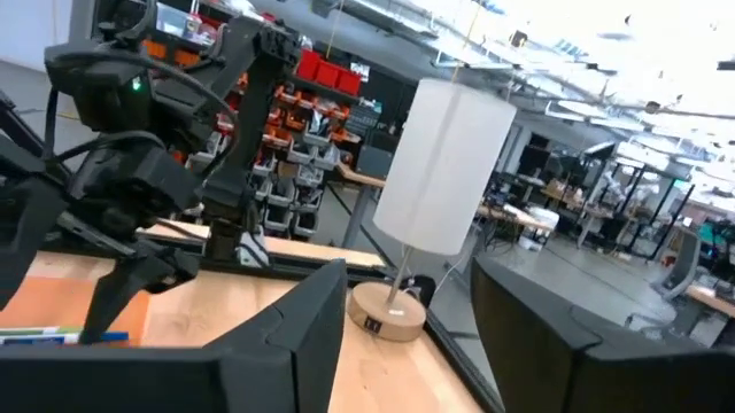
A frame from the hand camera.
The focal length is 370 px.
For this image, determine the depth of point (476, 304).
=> Approx. 3.9 inches.
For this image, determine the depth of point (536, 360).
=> Approx. 2.8 inches.
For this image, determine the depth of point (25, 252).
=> Approx. 9.1 inches.
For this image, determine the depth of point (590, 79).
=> Approx. 192.0 inches.
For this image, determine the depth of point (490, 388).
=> Approx. 21.4 inches.
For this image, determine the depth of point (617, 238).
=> Approx. 203.4 inches.
